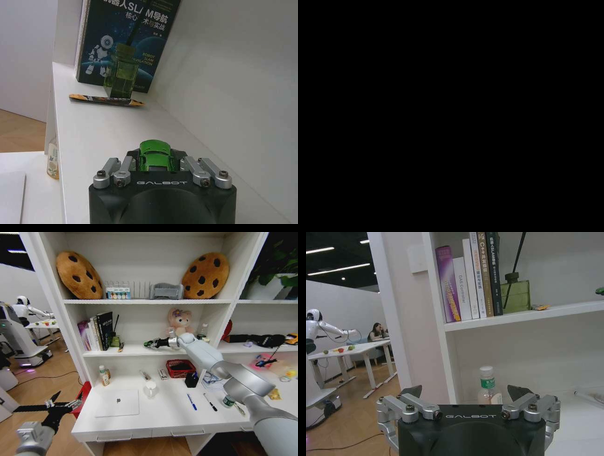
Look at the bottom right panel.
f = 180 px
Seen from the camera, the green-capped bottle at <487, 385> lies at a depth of 0.53 metres.
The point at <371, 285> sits 5.67 metres from the camera.
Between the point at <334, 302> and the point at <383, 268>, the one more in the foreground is the point at <383, 268>.
